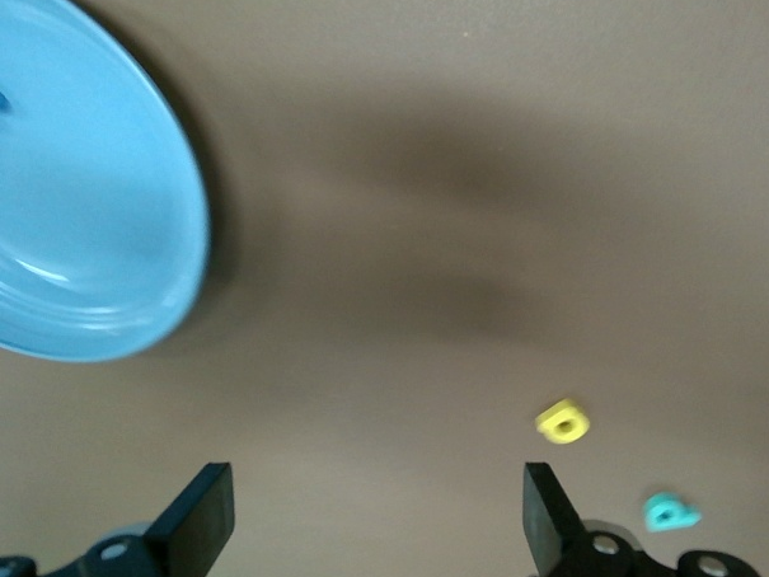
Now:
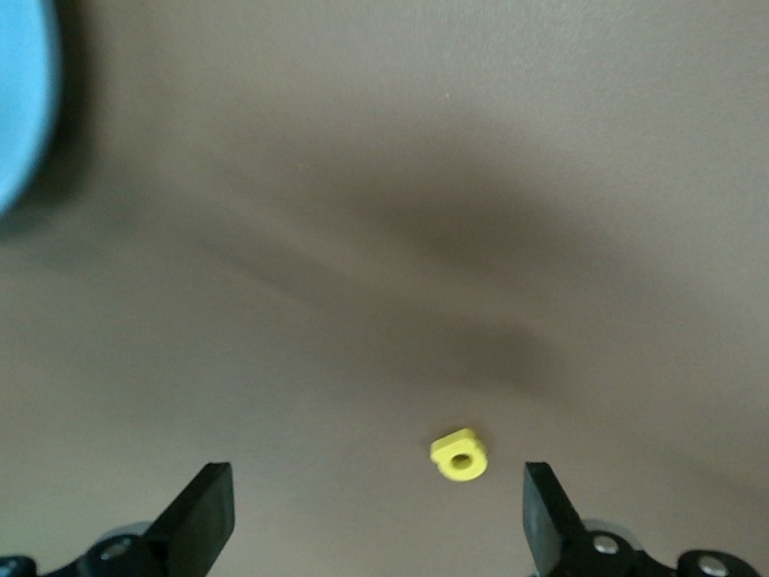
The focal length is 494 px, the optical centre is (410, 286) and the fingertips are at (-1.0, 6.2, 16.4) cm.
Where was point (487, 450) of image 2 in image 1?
[587, 414]
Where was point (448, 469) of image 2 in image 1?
[553, 435]
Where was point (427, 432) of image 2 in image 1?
[531, 409]
